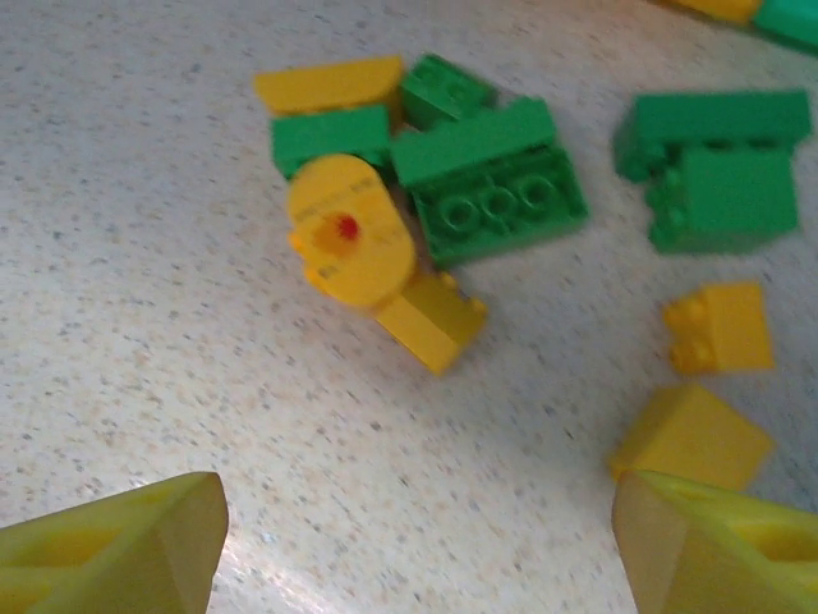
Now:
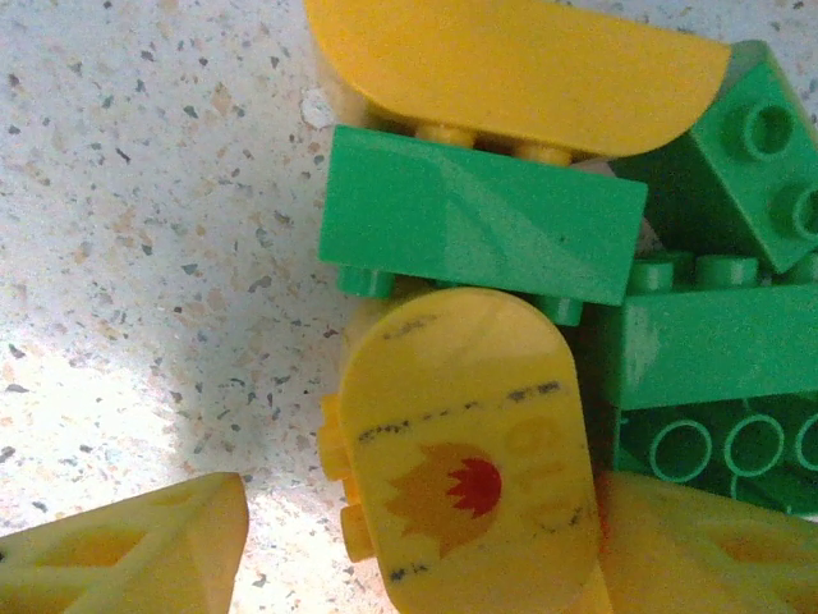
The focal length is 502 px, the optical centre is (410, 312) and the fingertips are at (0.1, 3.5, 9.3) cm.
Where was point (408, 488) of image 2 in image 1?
[320, 235]
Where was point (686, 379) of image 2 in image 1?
[427, 165]
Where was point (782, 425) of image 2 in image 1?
[507, 188]
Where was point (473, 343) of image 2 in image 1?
[331, 172]
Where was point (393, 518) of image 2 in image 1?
[315, 248]
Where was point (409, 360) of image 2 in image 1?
[309, 184]
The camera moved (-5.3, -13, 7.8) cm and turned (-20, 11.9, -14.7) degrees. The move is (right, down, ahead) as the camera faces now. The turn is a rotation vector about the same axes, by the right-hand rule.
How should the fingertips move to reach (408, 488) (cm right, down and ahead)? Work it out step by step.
Match in image 1: (320, 235)
Lens distortion: small
Corrected for the turn = (320, 235) rotated by (20, -11.9, 14.7) degrees = (239, -15)
Parallax in y = -15 − 488 = -503 px
Pixels from centre = -15 − 312 = -327 px
Depth = (focal length × move down − pixels from centre × move ahead) ÷ parallax = (502 × (-13) − (-327) × 7.8) ÷ (-503) = (-6526 − (-2550.6)) ÷ (-503) = -3975.4 ÷ (-503) = 7.9 cm
Right of the camera = (x − centre x) × depth ÷ focal length = (408 − 410) × 7.9 ÷ 502 = 0.0 cm
Down from the camera = (y − centre y) × depth ÷ focal length = (488 − 312) × 7.9 ÷ 502 = 2.8 cm
Offset = (right, down, depth) − fingertips = (0.0, 2.8, 7.9) − (0.1, 3.5, 9.3) = (-0.1, -0.7, -1.4) cm
Would closing now pinch that exact spot? maybe
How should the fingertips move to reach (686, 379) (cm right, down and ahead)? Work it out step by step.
Match in image 1: (427, 165)
Lens distortion: small
Corrected for the turn = (427, 165) rotated by (20, -11.9, 14.7) degrees = (385, -60)
Parallax in y = -60 − 379 = -439 px
Pixels from centre = -60 − 312 = -372 px
Depth = (focal length × move down − pixels from centre × move ahead) ÷ parallax = (502 × (-13) − (-372) × 7.8) ÷ (-439) = (-6526 − (-2901.6)) ÷ (-439) = -3624.4 ÷ (-439) = 8.3 cm
Right of the camera = (x − centre x) × depth ÷ focal length = (686 − 410) × 8.3 ÷ 502 = 4.6 cm
Down from the camera = (y − centre y) × depth ÷ focal length = (379 − 312) × 8.3 ÷ 502 = 1.1 cm
Offset = (right, down, depth) − fingertips = (4.6, 1.1, 8.3) − (0.1, 3.5, 9.3) = (4.5, -2.4, -1.0) cm
Would closing now pinch that exact spot? no
